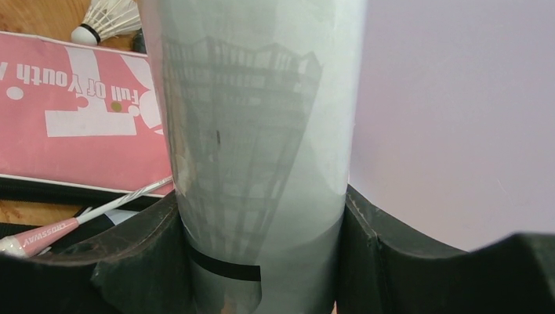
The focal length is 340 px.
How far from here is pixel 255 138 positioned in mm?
75

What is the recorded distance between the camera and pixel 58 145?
29.2 centimetres

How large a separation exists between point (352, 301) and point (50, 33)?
41.8cm

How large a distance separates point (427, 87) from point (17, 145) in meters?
0.563

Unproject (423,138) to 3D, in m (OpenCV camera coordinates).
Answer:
(0.254, -0.033, 0.591)

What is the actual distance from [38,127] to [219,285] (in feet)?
0.900

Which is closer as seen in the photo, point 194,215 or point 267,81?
point 267,81

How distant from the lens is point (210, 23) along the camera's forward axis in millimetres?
64

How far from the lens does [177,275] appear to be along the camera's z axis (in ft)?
0.340

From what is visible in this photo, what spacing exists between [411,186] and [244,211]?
60.1cm

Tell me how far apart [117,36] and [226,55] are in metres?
0.415

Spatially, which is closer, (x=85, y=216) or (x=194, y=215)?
(x=194, y=215)

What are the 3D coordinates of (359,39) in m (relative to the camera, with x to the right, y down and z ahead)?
(0.019, -0.027, 0.077)

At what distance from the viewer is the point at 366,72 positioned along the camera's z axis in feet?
2.002

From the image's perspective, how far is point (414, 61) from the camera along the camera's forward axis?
56.4 centimetres

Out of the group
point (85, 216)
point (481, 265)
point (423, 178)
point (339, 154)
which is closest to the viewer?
point (481, 265)

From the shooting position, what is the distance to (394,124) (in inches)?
24.05

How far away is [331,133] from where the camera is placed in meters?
0.081

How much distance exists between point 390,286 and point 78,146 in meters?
0.315

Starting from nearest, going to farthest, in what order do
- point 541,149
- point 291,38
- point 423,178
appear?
point 291,38 < point 541,149 < point 423,178

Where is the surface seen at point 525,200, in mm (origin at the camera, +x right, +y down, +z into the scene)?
(389, 67, 539)

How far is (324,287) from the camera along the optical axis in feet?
0.353

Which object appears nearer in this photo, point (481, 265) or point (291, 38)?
point (481, 265)
